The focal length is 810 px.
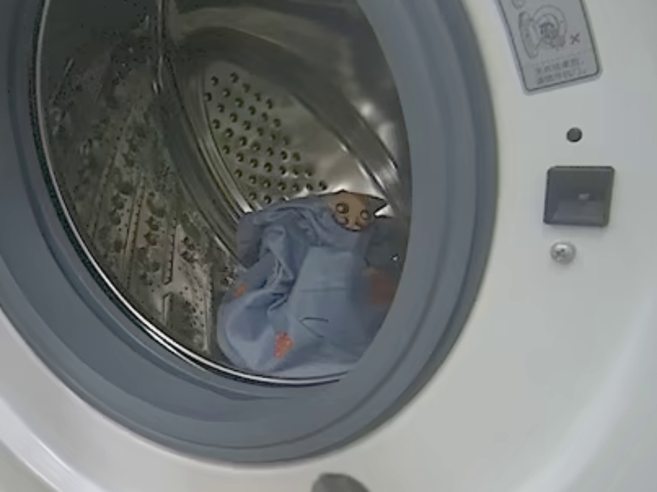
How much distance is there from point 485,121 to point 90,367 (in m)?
0.28

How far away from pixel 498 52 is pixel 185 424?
26.1cm

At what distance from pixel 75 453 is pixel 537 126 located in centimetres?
35.8

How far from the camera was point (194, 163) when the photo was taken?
833 millimetres

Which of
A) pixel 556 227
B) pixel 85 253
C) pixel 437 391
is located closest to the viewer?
pixel 556 227

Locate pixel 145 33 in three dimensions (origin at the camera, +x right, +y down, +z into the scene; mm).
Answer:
(-171, -196, 779)

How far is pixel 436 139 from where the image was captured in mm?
347

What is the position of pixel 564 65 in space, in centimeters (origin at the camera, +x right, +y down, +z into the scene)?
(7.8, -5.9, 32.4)

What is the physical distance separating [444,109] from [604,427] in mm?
139

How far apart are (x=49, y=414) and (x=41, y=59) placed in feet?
0.77

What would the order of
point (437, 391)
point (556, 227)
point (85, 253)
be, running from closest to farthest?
point (556, 227)
point (437, 391)
point (85, 253)

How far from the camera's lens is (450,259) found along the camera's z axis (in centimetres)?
36.2

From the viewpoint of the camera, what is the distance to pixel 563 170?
13.12 inches

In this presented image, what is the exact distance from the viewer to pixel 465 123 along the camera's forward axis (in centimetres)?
34.2

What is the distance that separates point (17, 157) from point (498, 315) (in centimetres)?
32.7

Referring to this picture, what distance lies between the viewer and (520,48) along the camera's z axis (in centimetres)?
32.9

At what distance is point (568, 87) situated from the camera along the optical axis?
0.33 metres

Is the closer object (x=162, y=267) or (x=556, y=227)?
(x=556, y=227)

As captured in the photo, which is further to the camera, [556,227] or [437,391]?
[437,391]

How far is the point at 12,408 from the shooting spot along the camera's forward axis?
0.54 metres

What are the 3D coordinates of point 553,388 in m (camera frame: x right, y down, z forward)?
(0.091, 0.060, 0.361)

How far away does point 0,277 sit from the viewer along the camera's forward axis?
497 mm

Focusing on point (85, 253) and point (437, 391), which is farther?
point (85, 253)
